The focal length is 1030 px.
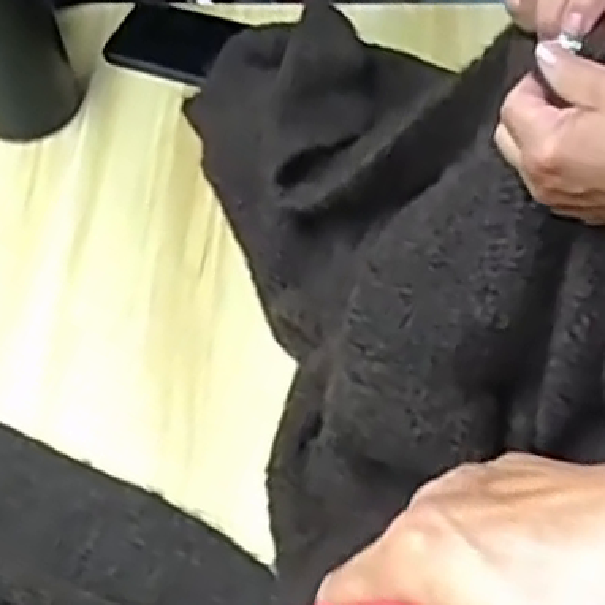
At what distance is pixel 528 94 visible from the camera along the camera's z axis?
18.31 inches

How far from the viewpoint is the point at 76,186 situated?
0.788 metres

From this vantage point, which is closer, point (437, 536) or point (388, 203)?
point (437, 536)

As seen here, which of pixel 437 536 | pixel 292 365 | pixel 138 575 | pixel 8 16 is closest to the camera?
pixel 437 536

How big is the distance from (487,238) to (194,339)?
9.74 inches

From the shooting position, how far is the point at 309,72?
0.736 metres

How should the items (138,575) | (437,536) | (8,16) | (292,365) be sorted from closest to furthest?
(437,536)
(138,575)
(292,365)
(8,16)

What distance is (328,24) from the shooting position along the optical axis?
760 millimetres

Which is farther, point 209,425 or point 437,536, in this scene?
point 209,425

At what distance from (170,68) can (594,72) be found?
465mm

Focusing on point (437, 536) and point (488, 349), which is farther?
point (488, 349)

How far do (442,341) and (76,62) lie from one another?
449 mm

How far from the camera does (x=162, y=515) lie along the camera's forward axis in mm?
622

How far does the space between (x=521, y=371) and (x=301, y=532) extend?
154 mm

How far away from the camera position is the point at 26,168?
31.31 inches

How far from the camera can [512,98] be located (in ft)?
1.551

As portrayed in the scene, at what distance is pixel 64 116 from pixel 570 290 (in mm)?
453

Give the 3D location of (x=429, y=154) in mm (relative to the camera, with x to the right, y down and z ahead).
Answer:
(73, -85, 592)

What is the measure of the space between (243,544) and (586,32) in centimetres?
34.4

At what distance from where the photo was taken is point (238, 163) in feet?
2.411

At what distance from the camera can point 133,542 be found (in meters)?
0.609

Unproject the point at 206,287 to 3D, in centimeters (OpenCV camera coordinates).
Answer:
(-6.7, -1.1, 71.6)

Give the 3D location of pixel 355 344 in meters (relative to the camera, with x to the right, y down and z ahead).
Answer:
(0.028, 0.022, 0.540)
